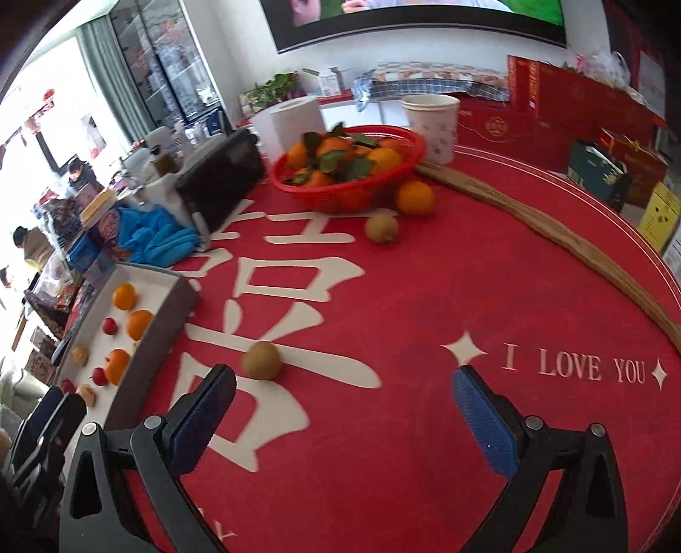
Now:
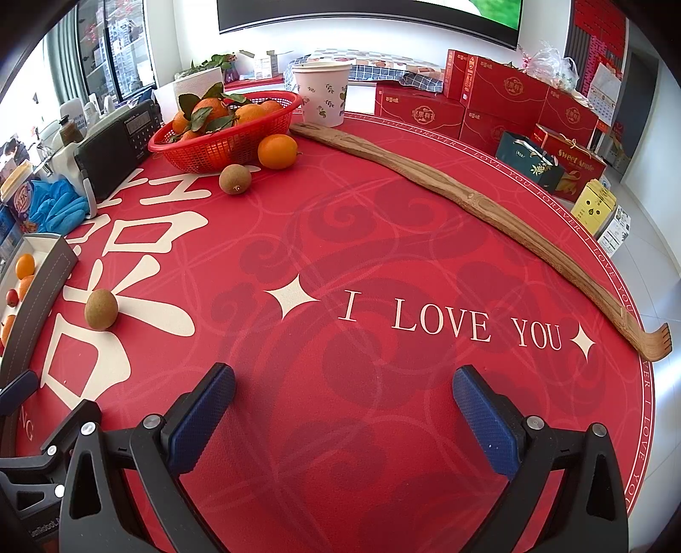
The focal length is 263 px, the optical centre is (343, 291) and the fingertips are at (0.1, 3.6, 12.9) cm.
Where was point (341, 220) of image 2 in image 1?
[490, 274]
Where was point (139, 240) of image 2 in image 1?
[282, 285]
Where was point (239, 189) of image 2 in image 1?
[391, 239]
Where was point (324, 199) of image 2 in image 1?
[470, 251]
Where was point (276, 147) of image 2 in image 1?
[418, 195]
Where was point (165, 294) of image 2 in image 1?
[337, 346]
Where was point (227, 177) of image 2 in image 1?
[379, 226]
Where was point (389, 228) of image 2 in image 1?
[530, 281]
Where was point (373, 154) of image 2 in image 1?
[500, 202]
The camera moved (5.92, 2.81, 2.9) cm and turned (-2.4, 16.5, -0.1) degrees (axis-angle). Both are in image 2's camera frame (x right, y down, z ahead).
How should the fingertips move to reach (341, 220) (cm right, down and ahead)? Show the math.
Same point in image 1: (490, 274)
Lens distortion: too large to triangulate
Estimated depth ≈ 17.5 cm
Right of the camera ≈ -0.1 cm
Down from the camera ≈ -4.9 cm
From the fingertips = (right, down, depth) − fingertips = (-0.1, -4.9, 17.5) − (0.1, 3.6, 12.9) = (-0.2, -8.5, 4.6) cm
Would the fingertips close on that exact spot? no
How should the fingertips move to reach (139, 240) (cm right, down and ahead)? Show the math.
Same point in image 1: (282, 285)
Lens distortion: too large to triangulate
Estimated depth ≈ 16.9 cm
Right of the camera ≈ -17.1 cm
Down from the camera ≈ -4.2 cm
From the fingertips = (right, down, depth) − fingertips = (-17.1, -4.2, 16.9) − (0.1, 3.6, 12.9) = (-17.2, -7.8, 4.0) cm
Would the fingertips close on that exact spot? no
